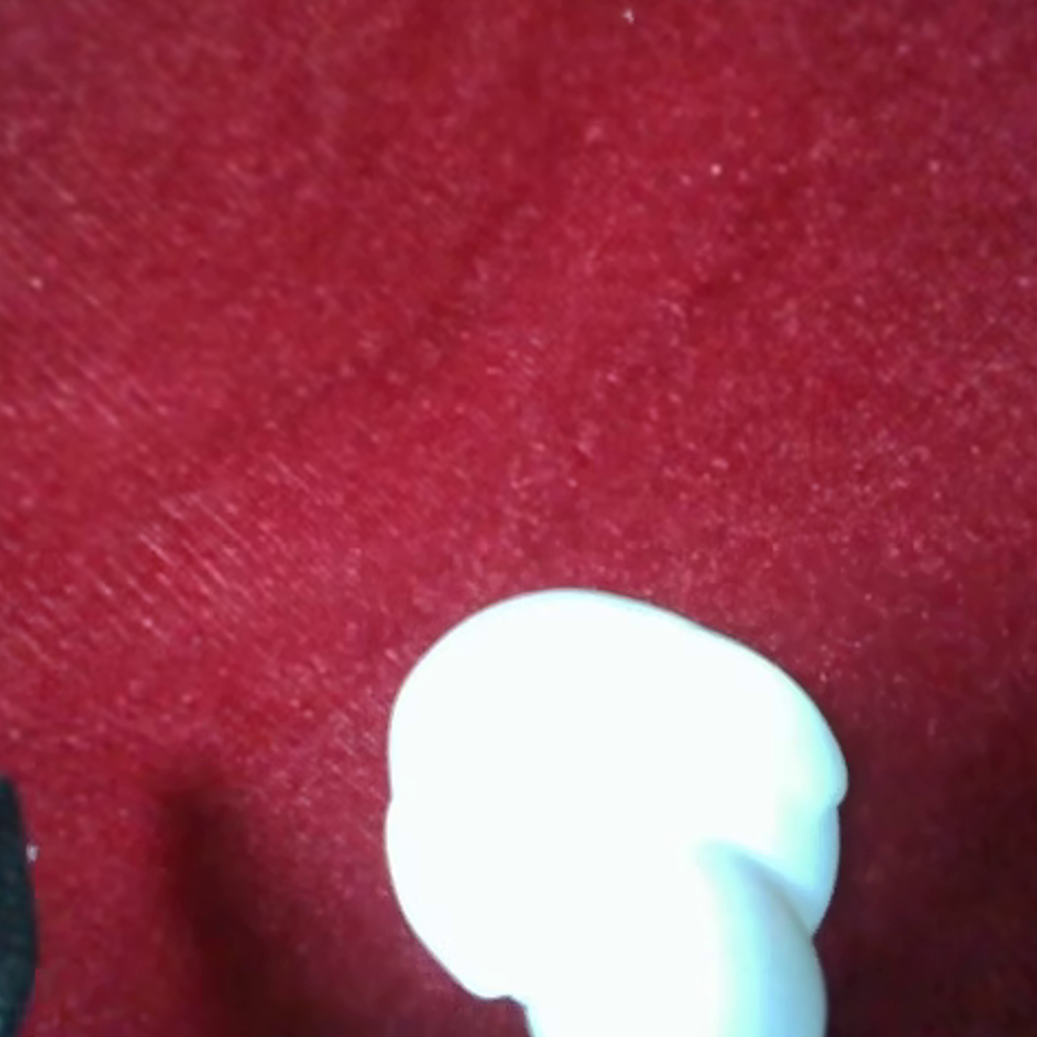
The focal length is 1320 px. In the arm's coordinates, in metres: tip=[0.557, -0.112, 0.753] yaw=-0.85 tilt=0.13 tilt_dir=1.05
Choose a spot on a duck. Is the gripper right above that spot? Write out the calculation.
Duck: pixel (613, 828)
Spot straight below the gripper: (542, 849)
Gap right in the image ≈ 0.006 m
Gap up in the image ≈ 0.003 m
Image right, in the arm's axes = (cos(yaw), sin(yaw)) = (cos(-0.85), sin(-0.85)) = (0.660, -0.751)
Image up, in the arm's axes = (-sin(yaw), cos(yaw)) = (0.751, 0.660)
Move = gap right × image right + gap up × image up = 0.006 × (0.660, -0.751) + 0.003 × (0.751, 0.660) = (0.006, -0.003) m
Target = tip + move = (0.557, -0.112) + (0.006, -0.003) = (0.563, -0.115) m
Distance to move = √(0.006² + (-0.003)²) = 0.007 m
Lined up (within 0.02 m)? 0.007 < 0.02, so yes
